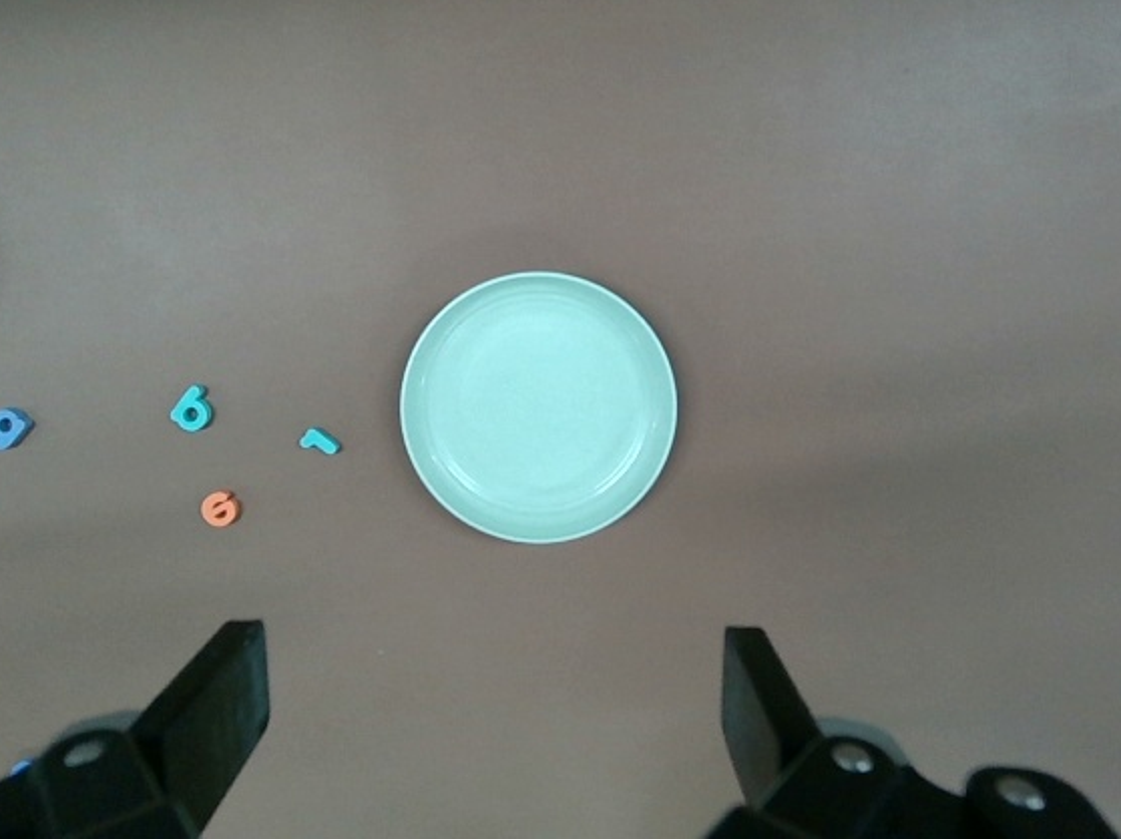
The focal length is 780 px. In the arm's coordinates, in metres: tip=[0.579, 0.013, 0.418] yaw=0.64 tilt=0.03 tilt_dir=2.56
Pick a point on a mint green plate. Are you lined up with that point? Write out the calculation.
Mint green plate: at (537, 388)
Going straight down, the gripper lands at: (539, 390)
Error right in the picture ≈ -0.002 m
Error up in the picture ≈ 0.001 m
Picture right, in the arm's axes = (cos(yaw), sin(yaw)) = (cos(0.64), sin(0.64)) = (0.802, 0.597)
Picture up, in the arm's axes = (-sin(yaw), cos(yaw)) = (-0.597, 0.802)
Move = error right × picture right + error up × picture up = -0.002 × (0.802, 0.597) + 0.001 × (-0.597, 0.802) = (-0.002, 0.000) m
Goal = tip + move = (0.579, 0.013) + (-0.002, 0.000) = (0.577, 0.013) m
Distance to move = √((-0.002)² + 0.000²) = 0.002 m
Lined up (within 0.02 m)? 0.002 < 0.02, so yes
